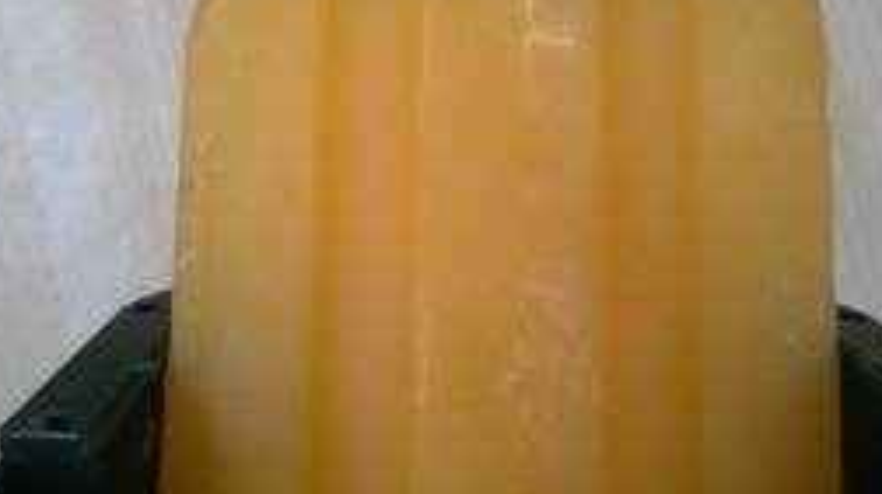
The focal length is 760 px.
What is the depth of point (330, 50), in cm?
7.9
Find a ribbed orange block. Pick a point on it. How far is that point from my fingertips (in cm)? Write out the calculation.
Where the fingertips would meet: pixel (468, 317), depth ≈ 11.2 cm
Ribbed orange block: pixel (498, 327), depth ≈ 7.4 cm
Forward = object depth - fingertip depth = 7.4 - 11.2 = -3.8 cm
Right of the fingertips ≈ 0.0 cm
Down from the fingertips ≈ -0.1 cm
Distance = √(forward² + right² + down²) = √((-3.8)² + 0.0² + (-0.1)²) = 3.8 cm
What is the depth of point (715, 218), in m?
0.08
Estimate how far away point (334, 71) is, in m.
0.08
